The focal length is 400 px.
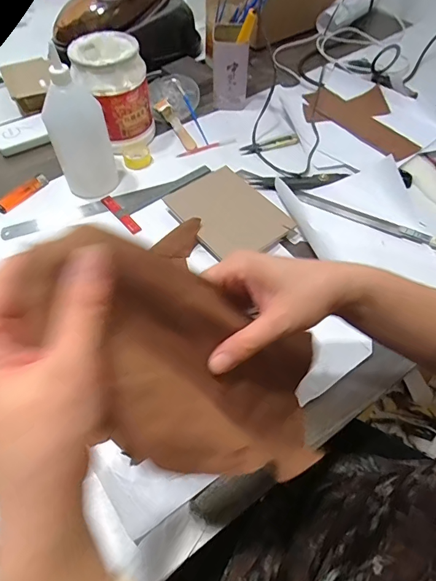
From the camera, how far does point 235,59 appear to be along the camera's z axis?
69.8cm

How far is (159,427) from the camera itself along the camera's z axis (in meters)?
0.22

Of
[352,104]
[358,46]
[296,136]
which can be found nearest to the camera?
[296,136]

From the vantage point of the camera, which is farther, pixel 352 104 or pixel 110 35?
pixel 352 104

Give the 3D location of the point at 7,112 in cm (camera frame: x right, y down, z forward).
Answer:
(-40.6, -34.2, 76.8)

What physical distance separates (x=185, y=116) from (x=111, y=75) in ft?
0.56

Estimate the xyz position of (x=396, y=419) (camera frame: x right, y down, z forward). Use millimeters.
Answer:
(532, 385, 1190)

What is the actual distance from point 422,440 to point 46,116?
4.009 feet

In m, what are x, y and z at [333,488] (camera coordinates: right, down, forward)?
(0.141, 0.243, 0.489)

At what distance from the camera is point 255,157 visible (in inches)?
27.34

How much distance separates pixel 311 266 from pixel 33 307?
196 millimetres

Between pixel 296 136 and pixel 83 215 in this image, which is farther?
pixel 296 136

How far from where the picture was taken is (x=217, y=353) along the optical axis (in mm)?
286

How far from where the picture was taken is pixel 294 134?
2.400ft

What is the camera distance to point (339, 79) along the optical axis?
93.2cm

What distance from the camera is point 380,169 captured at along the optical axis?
0.62 metres

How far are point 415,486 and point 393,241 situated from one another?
38.8 cm

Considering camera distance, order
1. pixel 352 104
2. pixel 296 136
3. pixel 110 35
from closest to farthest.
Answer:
pixel 110 35, pixel 296 136, pixel 352 104

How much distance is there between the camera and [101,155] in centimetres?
59.2

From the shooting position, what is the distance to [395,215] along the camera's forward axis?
59.5 cm

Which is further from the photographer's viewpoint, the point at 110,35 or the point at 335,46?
the point at 335,46

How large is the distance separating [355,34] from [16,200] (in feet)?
3.30

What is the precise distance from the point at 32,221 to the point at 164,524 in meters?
0.46
